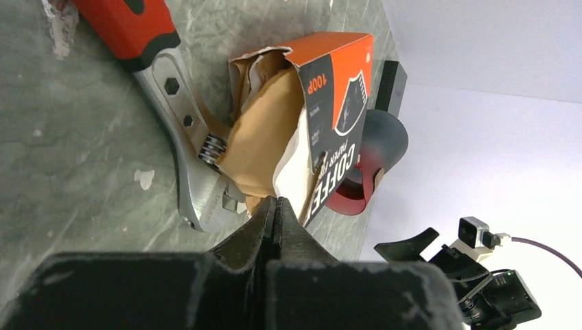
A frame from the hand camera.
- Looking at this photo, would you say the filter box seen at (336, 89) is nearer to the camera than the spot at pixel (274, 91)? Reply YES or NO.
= NO
